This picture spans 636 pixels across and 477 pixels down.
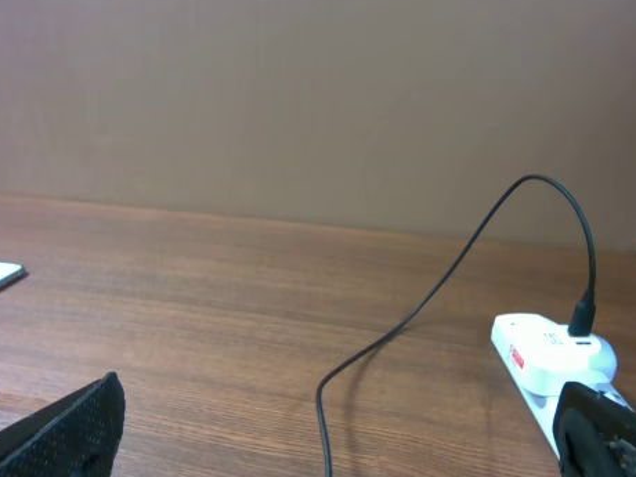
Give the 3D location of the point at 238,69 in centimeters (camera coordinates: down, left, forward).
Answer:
(-21.7, 10.1, 58.0)

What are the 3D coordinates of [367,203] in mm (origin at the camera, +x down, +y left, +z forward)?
(-48, -69, 622)

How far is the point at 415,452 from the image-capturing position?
30.0cm

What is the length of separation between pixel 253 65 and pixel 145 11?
0.496ft

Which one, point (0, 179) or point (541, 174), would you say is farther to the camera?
point (0, 179)

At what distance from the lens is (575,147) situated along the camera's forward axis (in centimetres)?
53.3

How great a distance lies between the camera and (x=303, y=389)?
354 mm

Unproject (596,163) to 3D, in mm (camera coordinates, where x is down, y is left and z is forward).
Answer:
(-92, -345, 536)

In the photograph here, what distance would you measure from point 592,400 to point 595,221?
1.900ft

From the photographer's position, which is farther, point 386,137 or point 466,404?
point 386,137

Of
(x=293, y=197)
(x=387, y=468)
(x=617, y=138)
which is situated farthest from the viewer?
(x=293, y=197)

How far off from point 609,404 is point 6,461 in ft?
0.317

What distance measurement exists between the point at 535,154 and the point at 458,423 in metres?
0.370

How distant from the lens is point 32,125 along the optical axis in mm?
680

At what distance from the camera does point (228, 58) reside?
577mm

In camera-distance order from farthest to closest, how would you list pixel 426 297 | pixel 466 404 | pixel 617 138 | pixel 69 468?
1. pixel 617 138
2. pixel 426 297
3. pixel 466 404
4. pixel 69 468

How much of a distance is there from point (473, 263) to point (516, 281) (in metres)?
0.058

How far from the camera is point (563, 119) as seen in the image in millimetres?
522

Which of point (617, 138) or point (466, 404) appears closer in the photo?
point (466, 404)

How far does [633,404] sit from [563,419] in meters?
0.331

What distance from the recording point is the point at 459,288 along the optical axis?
492mm

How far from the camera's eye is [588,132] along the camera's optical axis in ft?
1.714

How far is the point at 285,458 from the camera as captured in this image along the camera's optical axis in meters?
0.298
